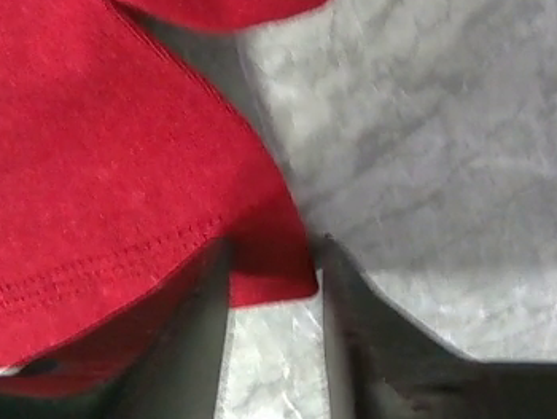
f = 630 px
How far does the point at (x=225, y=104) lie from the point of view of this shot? ~131 millimeters.
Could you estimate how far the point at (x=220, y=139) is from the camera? ~135 millimeters.
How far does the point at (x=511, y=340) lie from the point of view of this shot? ~155 millimeters.
